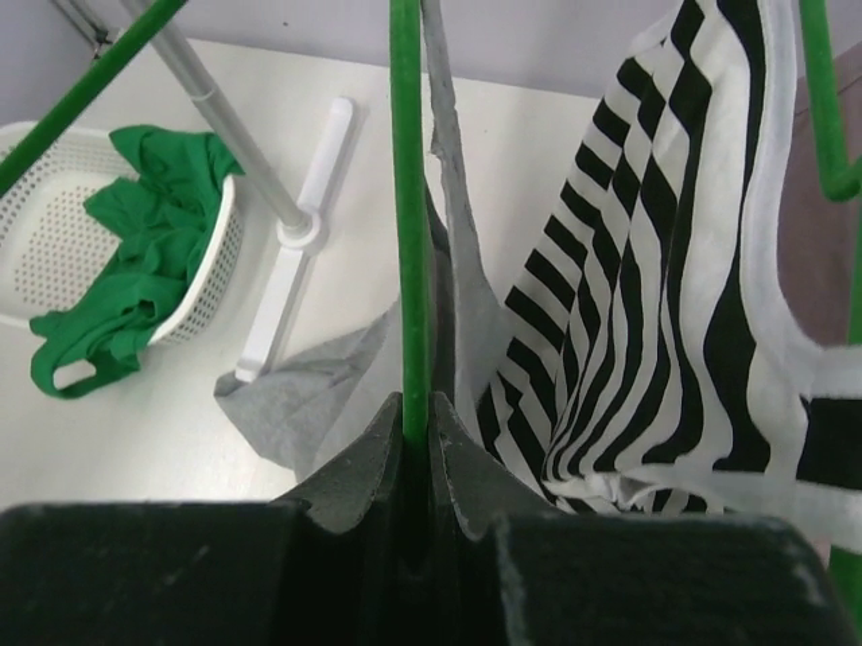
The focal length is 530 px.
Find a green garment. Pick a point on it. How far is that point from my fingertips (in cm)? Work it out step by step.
Where the fingertips would meet: pixel (417, 399), depth ≈ 14.9 cm
Green garment: pixel (163, 214), depth ≈ 64.7 cm
Ahead = object depth - fingertip depth = 64.7 - 14.9 = 49.8 cm
Right of the fingertips ≈ -32.6 cm
Down from the fingertips ≈ -16.0 cm
Distance = sqrt(ahead^2 + right^2 + down^2) = sqrt(49.8^2 + (-32.6)^2 + (-16.0)^2) = 61.6 cm
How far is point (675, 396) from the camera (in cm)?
21.1
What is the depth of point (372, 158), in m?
0.667
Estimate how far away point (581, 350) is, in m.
0.391
